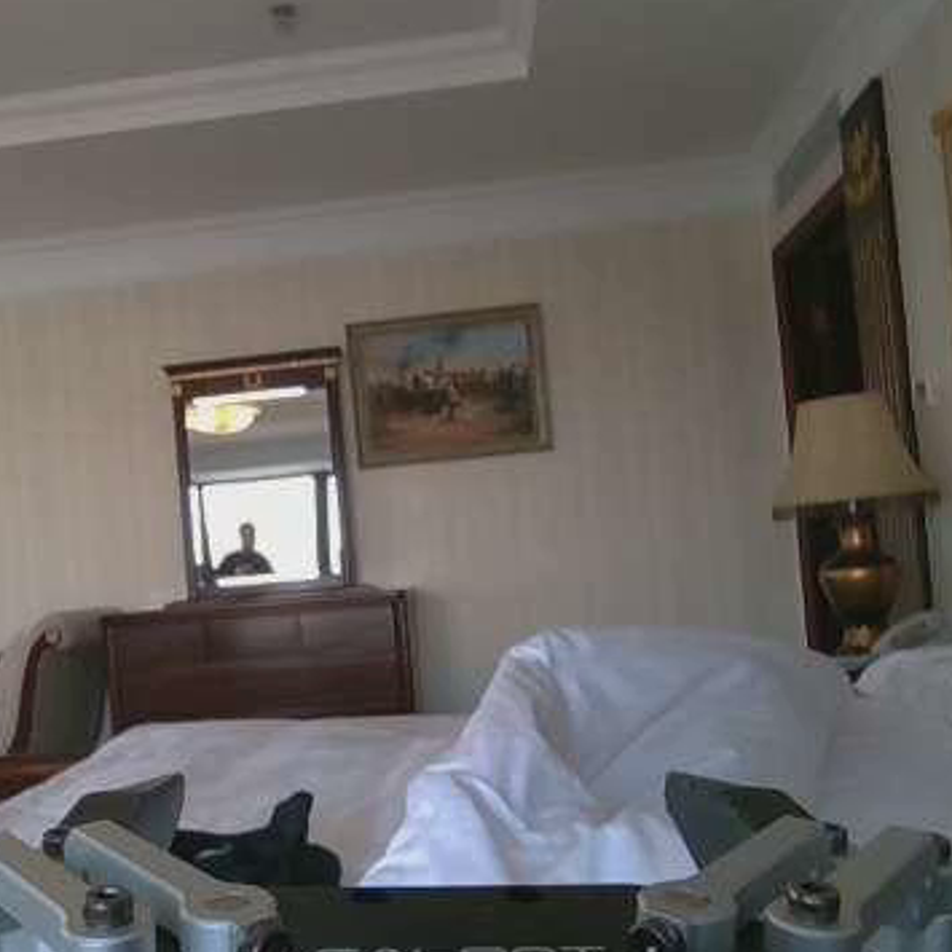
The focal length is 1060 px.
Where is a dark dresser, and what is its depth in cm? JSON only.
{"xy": [325, 652], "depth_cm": 383.6}
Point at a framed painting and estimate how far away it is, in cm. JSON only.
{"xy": [446, 384], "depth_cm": 425.8}
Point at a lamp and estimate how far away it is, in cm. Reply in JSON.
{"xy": [851, 457], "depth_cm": 279.6}
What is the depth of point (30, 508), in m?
4.424
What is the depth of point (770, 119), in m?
3.816
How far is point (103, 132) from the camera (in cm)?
342.9
